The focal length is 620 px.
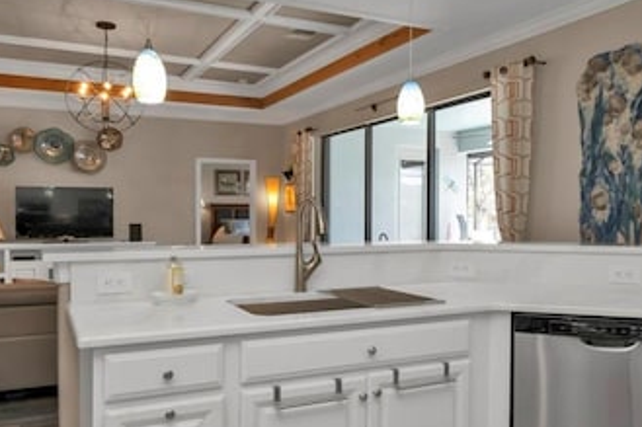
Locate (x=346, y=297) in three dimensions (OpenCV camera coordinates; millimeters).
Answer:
(102, 341, 2444)

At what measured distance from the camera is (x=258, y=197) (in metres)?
9.19

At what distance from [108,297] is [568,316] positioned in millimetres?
1666

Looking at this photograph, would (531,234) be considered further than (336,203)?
No

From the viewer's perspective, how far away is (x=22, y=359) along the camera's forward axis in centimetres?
377

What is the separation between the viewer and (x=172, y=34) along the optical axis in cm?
608

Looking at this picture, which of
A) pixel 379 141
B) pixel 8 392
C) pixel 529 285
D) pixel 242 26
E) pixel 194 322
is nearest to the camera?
pixel 194 322

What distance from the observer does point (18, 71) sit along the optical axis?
7567 mm

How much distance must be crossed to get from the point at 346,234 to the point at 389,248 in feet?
16.4

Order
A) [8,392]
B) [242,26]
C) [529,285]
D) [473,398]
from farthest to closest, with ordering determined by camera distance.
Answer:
[242,26], [8,392], [529,285], [473,398]

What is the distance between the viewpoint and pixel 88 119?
8250 mm

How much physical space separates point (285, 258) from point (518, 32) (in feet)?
10.2

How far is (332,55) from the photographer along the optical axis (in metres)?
6.51

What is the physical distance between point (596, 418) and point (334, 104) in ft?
20.0

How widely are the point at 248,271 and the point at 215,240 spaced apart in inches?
255

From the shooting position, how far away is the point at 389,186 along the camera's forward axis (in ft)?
23.4

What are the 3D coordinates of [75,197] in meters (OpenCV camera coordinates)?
(-3.19, -0.18, 8.08)

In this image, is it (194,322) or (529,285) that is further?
(529,285)

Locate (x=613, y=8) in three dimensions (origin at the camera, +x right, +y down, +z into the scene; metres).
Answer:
(1.86, -1.29, 4.02)

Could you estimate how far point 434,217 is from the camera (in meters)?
5.96

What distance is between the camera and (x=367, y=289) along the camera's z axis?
8.75 feet

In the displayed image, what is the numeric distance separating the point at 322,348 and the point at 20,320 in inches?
103

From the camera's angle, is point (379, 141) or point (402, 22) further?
point (379, 141)
